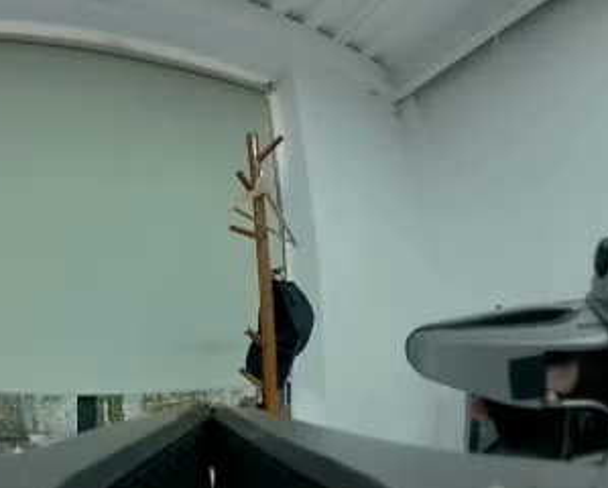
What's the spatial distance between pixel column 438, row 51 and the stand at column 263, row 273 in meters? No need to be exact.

Straight-line distance, pixel column 438, row 51 to the stand at column 263, row 273: 2.1 m.

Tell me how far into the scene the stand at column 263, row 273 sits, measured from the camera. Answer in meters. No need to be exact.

The distance between the camera and the stand at column 263, row 273 comes out to 0.8 m.

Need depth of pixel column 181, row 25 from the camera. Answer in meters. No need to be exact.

In this image, the depth of pixel column 181, row 25 is roughly 1.4 m.

